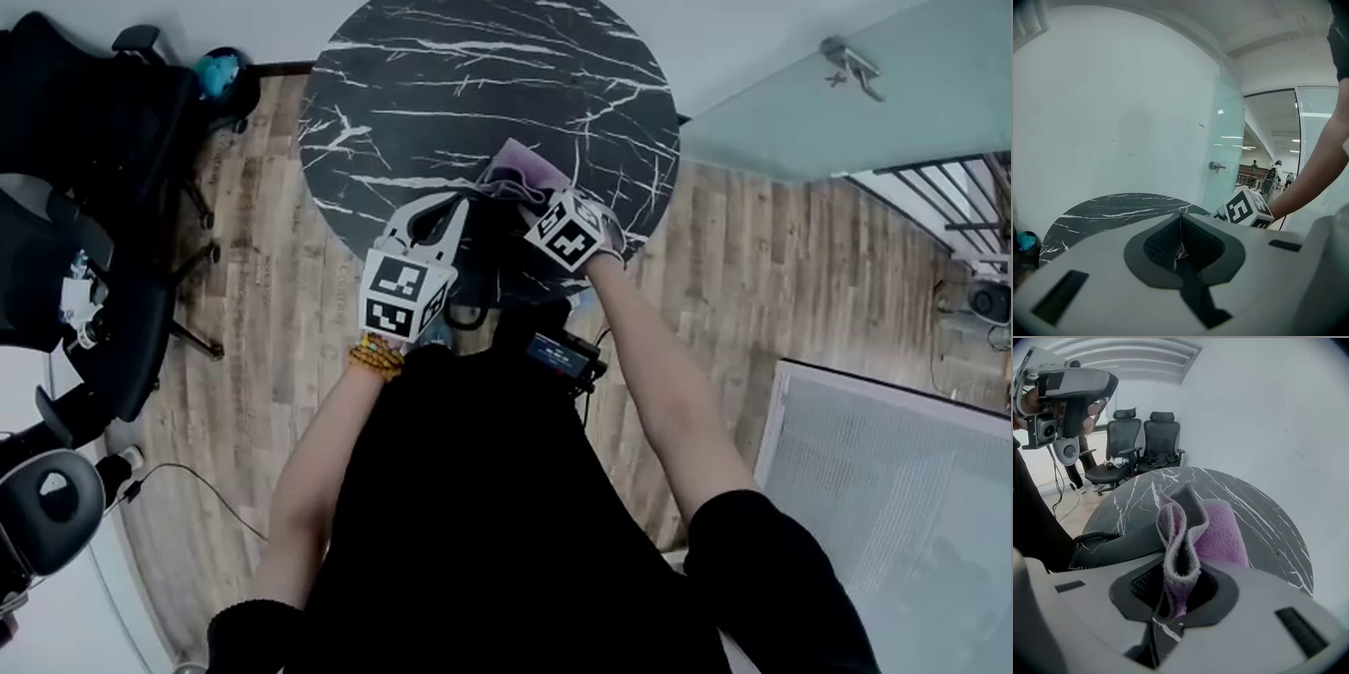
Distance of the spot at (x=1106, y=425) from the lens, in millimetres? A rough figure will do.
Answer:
1099
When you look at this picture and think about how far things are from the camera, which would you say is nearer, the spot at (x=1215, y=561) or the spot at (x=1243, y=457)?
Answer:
spot at (x=1215, y=561)
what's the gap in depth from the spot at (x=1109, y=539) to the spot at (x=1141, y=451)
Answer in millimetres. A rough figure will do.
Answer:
1117
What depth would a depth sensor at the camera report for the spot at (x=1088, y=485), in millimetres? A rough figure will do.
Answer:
1346
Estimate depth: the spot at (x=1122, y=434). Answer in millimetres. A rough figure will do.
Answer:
984
